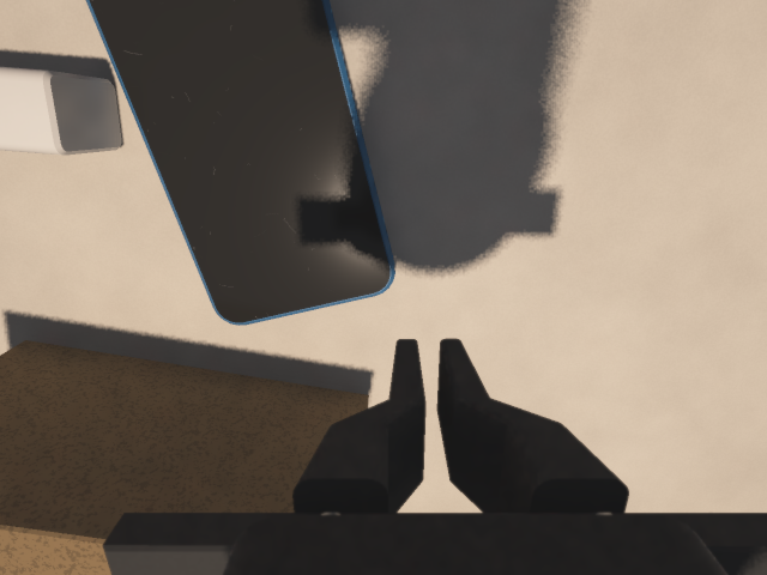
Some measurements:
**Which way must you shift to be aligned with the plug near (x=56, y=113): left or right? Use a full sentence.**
Horizontally, the plug near (x=56, y=113) is offset from the gripper to the left.

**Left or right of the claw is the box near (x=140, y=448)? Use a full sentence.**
In the photo, the box near (x=140, y=448) is found to the left of the gripper.

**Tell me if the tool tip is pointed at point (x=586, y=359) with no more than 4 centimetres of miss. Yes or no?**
no

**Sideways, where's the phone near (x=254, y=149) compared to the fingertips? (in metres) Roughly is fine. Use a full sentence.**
Taken left-right from the claw, the phone near (x=254, y=149) is located 0.06 metres left.

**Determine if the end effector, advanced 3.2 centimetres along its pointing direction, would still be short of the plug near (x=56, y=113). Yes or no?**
yes

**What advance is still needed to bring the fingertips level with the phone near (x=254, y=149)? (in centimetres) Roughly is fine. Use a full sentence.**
To be level with the phone near (x=254, y=149), the gripper must still advance 7 centimetres.

